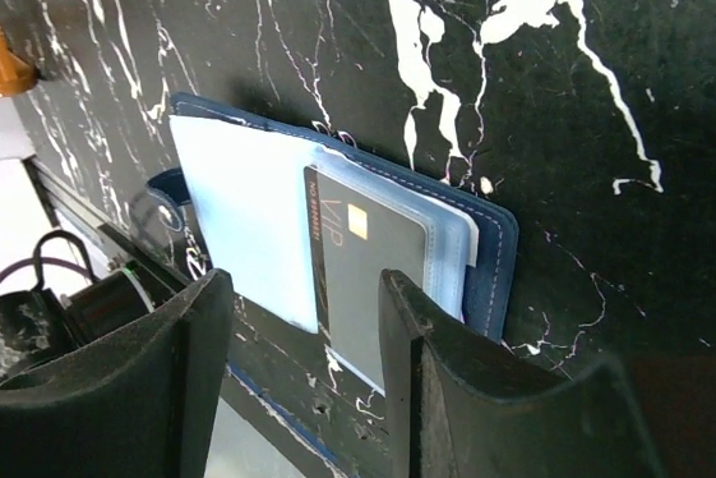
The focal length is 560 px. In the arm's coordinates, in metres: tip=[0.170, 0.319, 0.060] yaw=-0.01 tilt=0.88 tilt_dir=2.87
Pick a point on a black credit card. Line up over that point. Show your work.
Black credit card: pixel (368, 240)
Spot straight below the gripper: (391, 226)
Offset right in the image ≈ -0.009 m
Offset up in the image ≈ -0.011 m
Image right, in the arm's axes = (cos(yaw), sin(yaw)) = (cos(-0.01), sin(-0.01)) = (1.000, -0.010)
Image up, in the arm's axes = (-sin(yaw), cos(yaw)) = (0.010, 1.000)
Move = offset right · image right + offset up · image up = -0.009 · (1.000, -0.010) + (-0.011) · (0.010, 1.000) = (-0.009, -0.011) m
New position = tip + move = (0.170, 0.319) + (-0.009, -0.011) = (0.161, 0.308) m
Distance to move = √((-0.009)² + (-0.011)²) = 0.014 m
Lined up already (within 0.02 m)? 0.014 < 0.02, so yes
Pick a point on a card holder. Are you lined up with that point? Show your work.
Card holder: pixel (489, 279)
Spot straight below the gripper: (391, 226)
Offset right in the image ≈ 0.031 m
Offset up in the image ≈ -0.004 m
Image right, in the arm's axes = (cos(yaw), sin(yaw)) = (cos(-0.01), sin(-0.01)) = (1.000, -0.010)
Image up, in the arm's axes = (-sin(yaw), cos(yaw)) = (0.010, 1.000)
Move = offset right · image right + offset up · image up = 0.031 · (1.000, -0.010) + (-0.004) · (0.010, 1.000) = (0.031, -0.004) m
New position = tip + move = (0.170, 0.319) + (0.031, -0.004) = (0.201, 0.315) m
Distance to move = √(0.031² + (-0.004)²) = 0.031 m
Lined up (within 0.02 m)? 0.031 ≥ 0.02, so no
